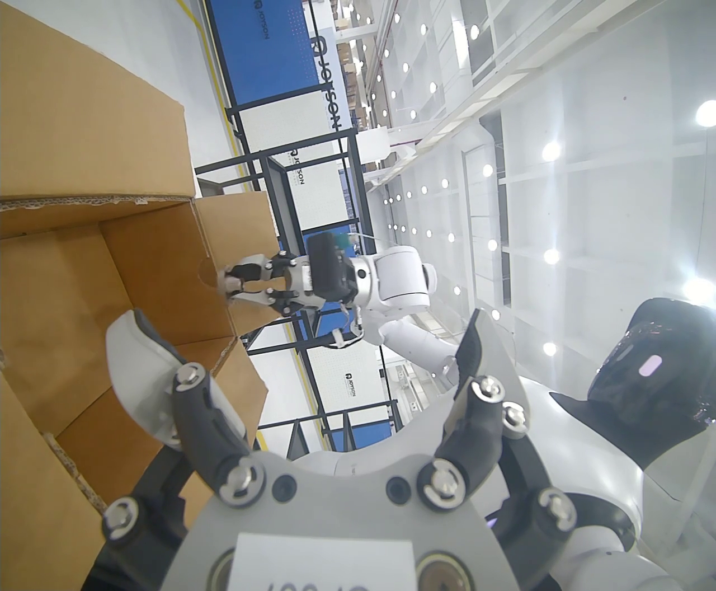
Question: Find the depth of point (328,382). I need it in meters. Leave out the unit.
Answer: 3.597

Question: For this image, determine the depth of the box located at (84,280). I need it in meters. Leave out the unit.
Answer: 0.343

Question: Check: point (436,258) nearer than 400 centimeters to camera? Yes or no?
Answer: no

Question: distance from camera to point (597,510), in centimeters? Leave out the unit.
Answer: 29.1

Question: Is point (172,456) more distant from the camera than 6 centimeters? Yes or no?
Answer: yes

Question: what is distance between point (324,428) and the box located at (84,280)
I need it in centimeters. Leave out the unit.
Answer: 371.5

